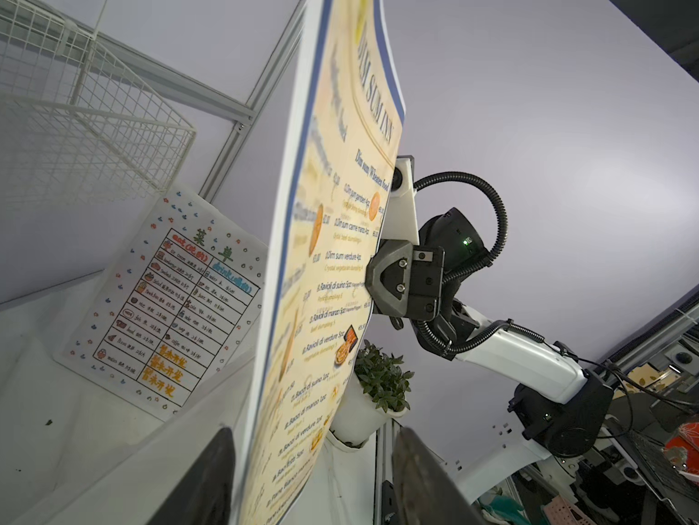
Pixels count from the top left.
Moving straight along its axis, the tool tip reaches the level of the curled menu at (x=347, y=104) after 3 in.
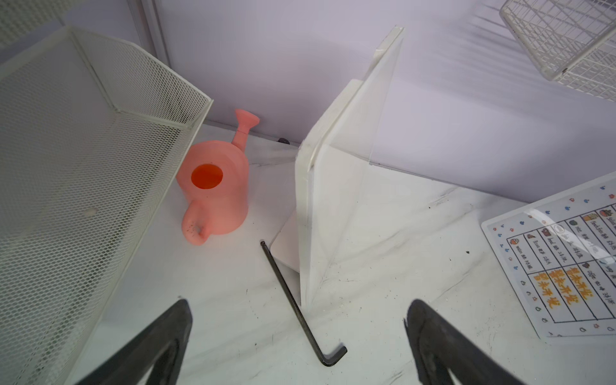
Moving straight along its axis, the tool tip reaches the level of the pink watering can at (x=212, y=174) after 9 in.
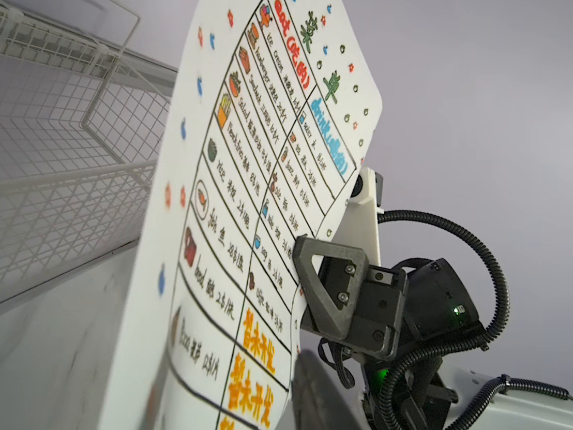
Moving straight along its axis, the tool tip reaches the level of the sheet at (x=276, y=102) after 5 in.
